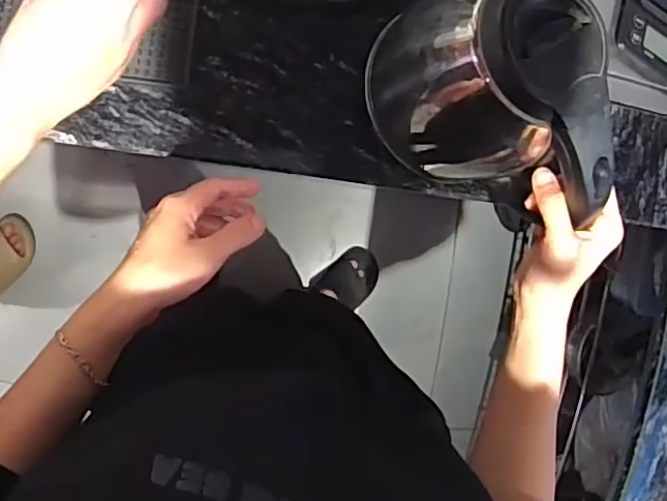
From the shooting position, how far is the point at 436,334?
4.919 feet

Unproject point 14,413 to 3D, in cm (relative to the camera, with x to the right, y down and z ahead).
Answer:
(-18.8, 10.5, 34.5)

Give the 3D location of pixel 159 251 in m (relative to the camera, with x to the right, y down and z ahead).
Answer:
(-0.112, 0.001, 0.399)

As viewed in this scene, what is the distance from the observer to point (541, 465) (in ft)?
1.438

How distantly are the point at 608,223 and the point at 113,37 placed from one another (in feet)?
1.182

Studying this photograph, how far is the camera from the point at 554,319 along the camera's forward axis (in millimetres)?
439

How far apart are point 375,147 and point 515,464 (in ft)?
0.965

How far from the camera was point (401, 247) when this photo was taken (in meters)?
1.446

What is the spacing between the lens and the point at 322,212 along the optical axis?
1431 millimetres

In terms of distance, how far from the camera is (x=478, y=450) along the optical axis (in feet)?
1.524

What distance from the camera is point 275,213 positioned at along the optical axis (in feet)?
4.685

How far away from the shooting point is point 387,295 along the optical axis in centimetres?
147.5

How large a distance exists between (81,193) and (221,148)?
91.7cm

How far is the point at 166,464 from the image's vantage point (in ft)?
0.842

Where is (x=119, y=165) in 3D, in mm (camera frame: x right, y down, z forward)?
(-464, -184, 1320)
